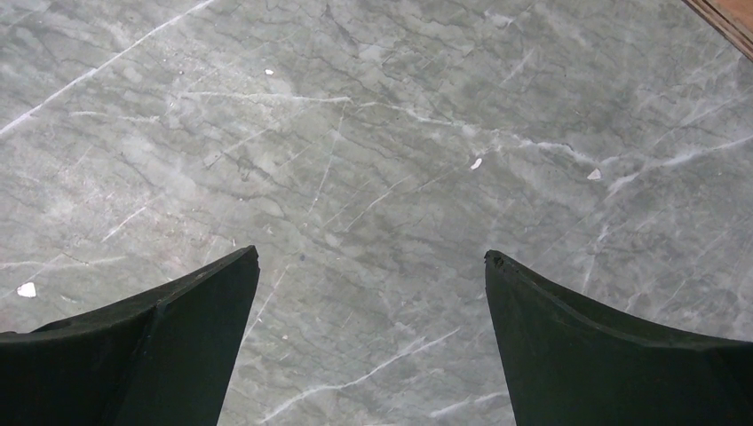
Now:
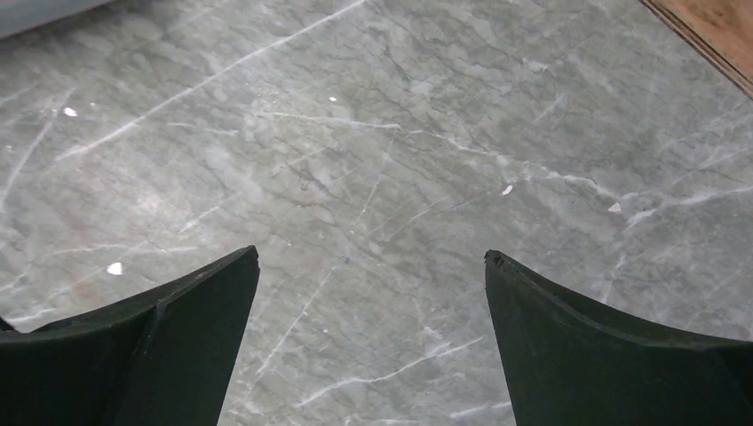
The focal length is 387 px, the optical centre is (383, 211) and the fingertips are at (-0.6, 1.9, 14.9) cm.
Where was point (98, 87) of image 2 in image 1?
out of view
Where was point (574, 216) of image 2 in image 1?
[551, 187]
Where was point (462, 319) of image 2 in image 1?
[436, 310]
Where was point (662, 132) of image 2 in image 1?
[641, 88]
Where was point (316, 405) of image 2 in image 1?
[282, 419]
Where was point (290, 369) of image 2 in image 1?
[249, 383]
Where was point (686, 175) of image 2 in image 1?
[668, 133]
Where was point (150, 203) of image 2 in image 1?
[61, 210]
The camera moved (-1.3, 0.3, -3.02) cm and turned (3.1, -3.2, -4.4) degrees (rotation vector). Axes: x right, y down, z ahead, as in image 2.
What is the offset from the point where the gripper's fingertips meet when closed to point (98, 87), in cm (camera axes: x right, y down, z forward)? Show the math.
Same point in image 1: out of view, so can't triangulate
Estimated depth ≈ 24.9 cm
Right of the camera ≈ -18.6 cm
Down from the camera ≈ -8.1 cm
From the fingertips = (right, down, depth) - fingertips = (-18.6, -8.1, 24.9) - (-0.6, 1.9, 14.9) = (-18.0, -10.0, 10.0) cm
If I closed now, would that point be between the fingertips? no
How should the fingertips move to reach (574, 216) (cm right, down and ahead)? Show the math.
Same point in image 1: (551, 187)
Lens distortion: small
Corrected for the turn = (551, 187) rotated by (-3.1, 3.2, 4.4) degrees = (578, 222)
Shift in y = 222 - 216 = 6 px, too small to triangulate
Estimated depth ≈ 25.6 cm
Right of the camera ≈ 12.8 cm
Down from the camera ≈ 0.3 cm
From the fingertips = (right, down, depth) - fingertips = (12.8, 0.3, 25.6) - (-0.6, 1.9, 14.9) = (13.4, -1.6, 10.7) cm
If I closed now, would that point be between the fingertips? no
